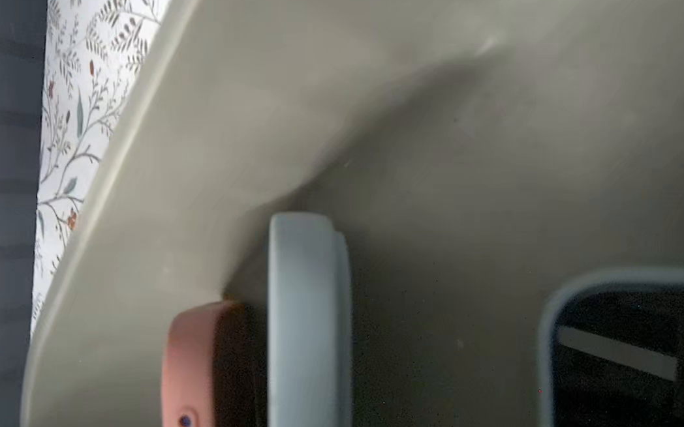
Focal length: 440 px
distance between the point at (2, 101) and the pale-blue-cased phone seen at (307, 364) (cm): 41.7
the pale-blue-cased phone seen at (307, 364) camera depth (cm): 6.9
distance the point at (282, 381) to the point at (405, 115) (cm): 6.0
